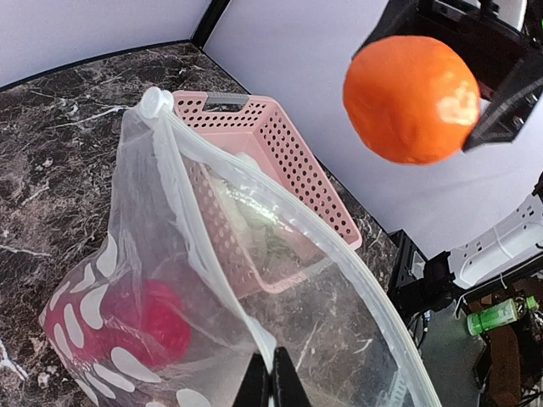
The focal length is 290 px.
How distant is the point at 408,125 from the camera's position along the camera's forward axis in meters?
0.123

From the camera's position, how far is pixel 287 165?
50.1cm

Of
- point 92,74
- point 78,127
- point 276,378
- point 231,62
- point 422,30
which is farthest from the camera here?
point 231,62

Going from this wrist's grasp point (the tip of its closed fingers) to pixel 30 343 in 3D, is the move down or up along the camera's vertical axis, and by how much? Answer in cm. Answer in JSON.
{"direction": "down", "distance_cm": 8.2}

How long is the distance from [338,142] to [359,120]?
534 mm

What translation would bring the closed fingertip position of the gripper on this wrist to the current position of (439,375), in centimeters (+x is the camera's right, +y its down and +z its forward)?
(38.2, 31.9, 38.9)

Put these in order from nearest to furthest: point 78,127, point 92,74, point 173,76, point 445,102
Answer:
point 445,102 → point 78,127 → point 92,74 → point 173,76

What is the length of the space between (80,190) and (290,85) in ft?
1.676

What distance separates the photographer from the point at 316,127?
2.184 feet

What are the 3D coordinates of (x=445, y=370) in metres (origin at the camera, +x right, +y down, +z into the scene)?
(0.416, 0.380, 0.501)

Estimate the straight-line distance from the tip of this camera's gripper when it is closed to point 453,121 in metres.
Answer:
0.129

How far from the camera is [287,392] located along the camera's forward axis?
0.064 m

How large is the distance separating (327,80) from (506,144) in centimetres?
42.5

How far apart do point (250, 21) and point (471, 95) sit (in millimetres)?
636

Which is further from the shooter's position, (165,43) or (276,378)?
(165,43)

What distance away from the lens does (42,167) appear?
0.959 ft

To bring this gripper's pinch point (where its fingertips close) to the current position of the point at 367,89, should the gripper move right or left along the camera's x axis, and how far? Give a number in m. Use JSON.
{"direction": "right", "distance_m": 0.050}

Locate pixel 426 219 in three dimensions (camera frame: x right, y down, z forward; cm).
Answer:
(39.6, 3.5, 63.6)

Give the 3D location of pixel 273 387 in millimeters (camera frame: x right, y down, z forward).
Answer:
(3, 51, 71)

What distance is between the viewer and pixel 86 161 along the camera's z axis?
1.095 feet

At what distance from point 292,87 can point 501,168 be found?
516 mm

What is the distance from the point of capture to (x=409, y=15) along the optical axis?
15.1 centimetres

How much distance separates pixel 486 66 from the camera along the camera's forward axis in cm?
14.7

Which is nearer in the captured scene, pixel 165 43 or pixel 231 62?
pixel 165 43

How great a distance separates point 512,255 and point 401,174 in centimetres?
33.1

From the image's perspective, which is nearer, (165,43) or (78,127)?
(78,127)

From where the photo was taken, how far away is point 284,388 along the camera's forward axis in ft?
0.215
